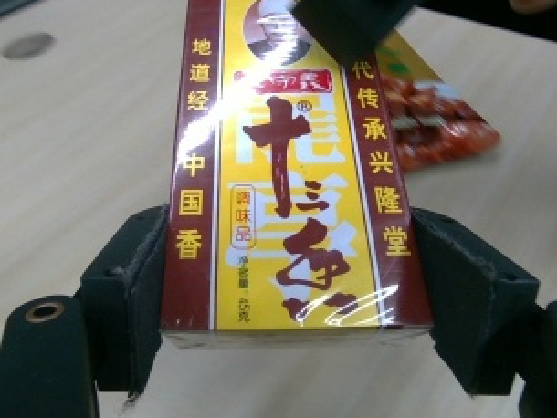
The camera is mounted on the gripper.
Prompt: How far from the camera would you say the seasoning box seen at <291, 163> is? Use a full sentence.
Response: The camera is separated from the seasoning box seen at <291, 163> by 0.091 m.

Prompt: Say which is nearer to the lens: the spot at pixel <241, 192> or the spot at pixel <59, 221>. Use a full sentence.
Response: Of the spot at pixel <241, 192> and the spot at pixel <59, 221>, nearest the camera position is the spot at pixel <241, 192>.

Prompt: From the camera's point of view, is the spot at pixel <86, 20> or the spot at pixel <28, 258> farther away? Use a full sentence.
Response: From the camera's viewpoint, the farther of the spot at pixel <28, 258> and the spot at pixel <86, 20> is the spot at pixel <86, 20>.

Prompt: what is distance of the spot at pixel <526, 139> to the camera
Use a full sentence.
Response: The z-distance from the camera to the spot at pixel <526, 139> is 0.257 m.

